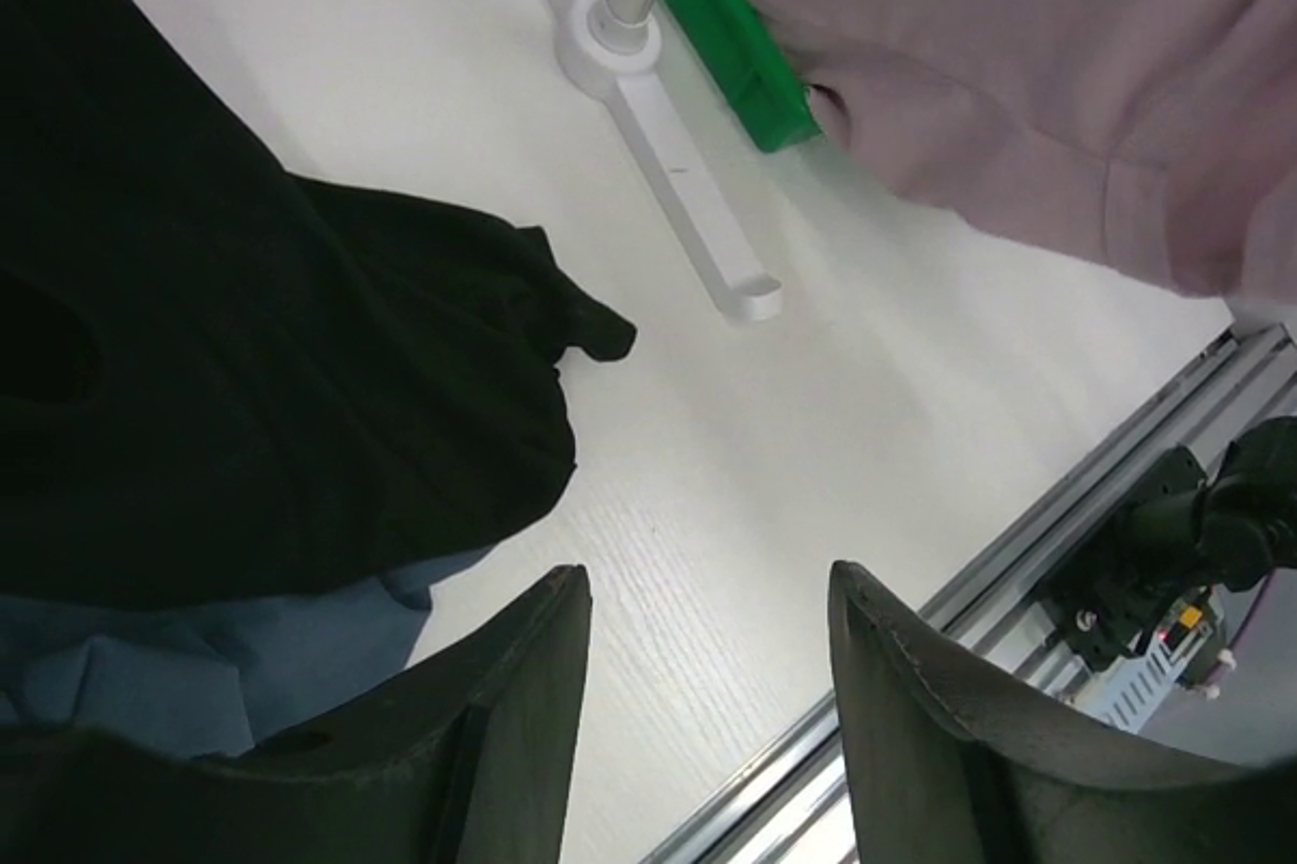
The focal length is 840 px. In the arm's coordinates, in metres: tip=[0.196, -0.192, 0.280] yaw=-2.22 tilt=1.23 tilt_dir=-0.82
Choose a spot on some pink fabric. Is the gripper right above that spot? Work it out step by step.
Pink fabric: pixel (1160, 117)
Spot straight below the gripper: (466, 683)
Error right in the picture ≈ 0.242 m
Error up in the picture ≈ 0.233 m
Picture right, in the arm's axes = (cos(yaw), sin(yaw)) = (cos(-2.22), sin(-2.22)) = (-0.605, -0.797)
Picture up, in the arm's axes = (-sin(yaw), cos(yaw)) = (0.797, -0.605)
Move = error right × picture right + error up × picture up = 0.242 × (-0.605, -0.797) + 0.233 × (0.797, -0.605) = (0.039, -0.334) m
New position = tip + move = (0.196, -0.192) + (0.039, -0.334) = (0.235, -0.526) m
Length of the move = √(0.039² + (-0.334)²) = 0.336 m
Lined up (within 0.02 m)? 0.336 ≥ 0.02, so no
